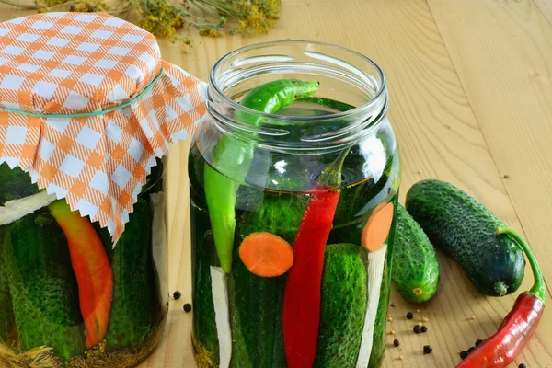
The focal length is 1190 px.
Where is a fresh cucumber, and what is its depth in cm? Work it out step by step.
Pixel: (131, 280)
Opposite edges: (127, 346), (140, 199)
Size in the image = √((140 - 127)² + (346 - 199)²) = 148 px
Actual size ≈ 7.5 cm
Distance = focal length × actual size / size in the image = 1190 × 7.5 / 148 = 60.3 cm
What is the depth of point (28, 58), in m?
0.547
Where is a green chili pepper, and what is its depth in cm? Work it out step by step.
Pixel: (242, 160)
Opposite edges: (222, 267), (281, 79)
Size in the image = √((281 - 222)² + (267 - 79)²) = 197 px
Actual size ≈ 9.0 cm
Distance = focal length × actual size / size in the image = 1190 × 9.0 / 197 = 54.4 cm
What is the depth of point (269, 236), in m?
0.538
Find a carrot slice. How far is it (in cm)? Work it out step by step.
Pixel: (266, 254)
Opposite edges: (239, 246), (293, 262)
Size in the image = √((293 - 239)² + (262 - 246)²) = 56 px
Actual size ≈ 2.5 cm
Distance = focal length × actual size / size in the image = 1190 × 2.5 / 56 = 53.1 cm
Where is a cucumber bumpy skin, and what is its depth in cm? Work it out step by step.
Pixel: (467, 235)
Opposite edges: (416, 183), (518, 287)
Size in the image = √((518 - 416)² + (287 - 183)²) = 146 px
Actual size ≈ 8.5 cm
Distance = focal length × actual size / size in the image = 1190 × 8.5 / 146 = 69.3 cm
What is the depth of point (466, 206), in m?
0.702
